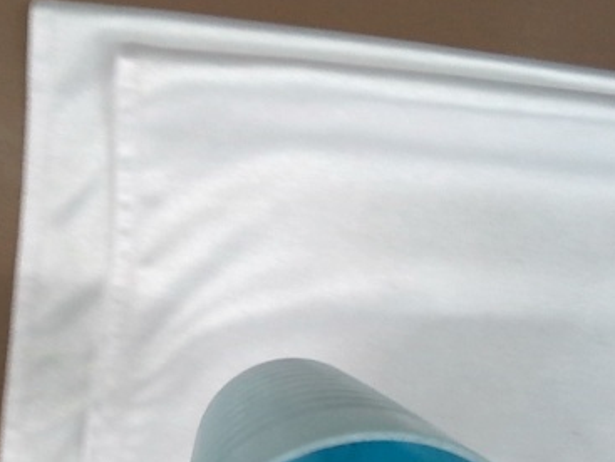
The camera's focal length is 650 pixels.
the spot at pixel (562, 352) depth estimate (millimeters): 332
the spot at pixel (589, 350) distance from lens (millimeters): 334
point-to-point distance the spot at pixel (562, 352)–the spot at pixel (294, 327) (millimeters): 133
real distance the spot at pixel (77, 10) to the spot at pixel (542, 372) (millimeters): 280
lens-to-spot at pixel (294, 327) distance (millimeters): 315
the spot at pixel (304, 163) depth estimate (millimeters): 309
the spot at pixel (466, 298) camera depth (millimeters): 324
